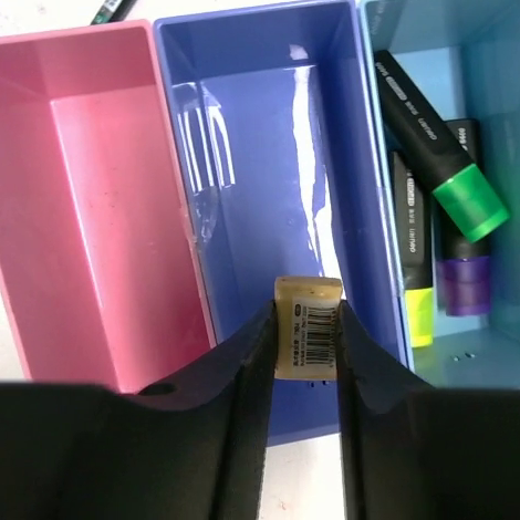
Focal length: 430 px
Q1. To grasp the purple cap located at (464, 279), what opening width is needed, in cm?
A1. 2.5 centimetres or so.

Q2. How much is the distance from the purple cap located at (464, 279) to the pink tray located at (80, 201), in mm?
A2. About 206 millimetres.

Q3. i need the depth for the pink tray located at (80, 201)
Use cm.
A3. It's roughly 22.3 centimetres from the lens.

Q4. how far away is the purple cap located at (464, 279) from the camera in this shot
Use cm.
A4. That's 23.3 centimetres.

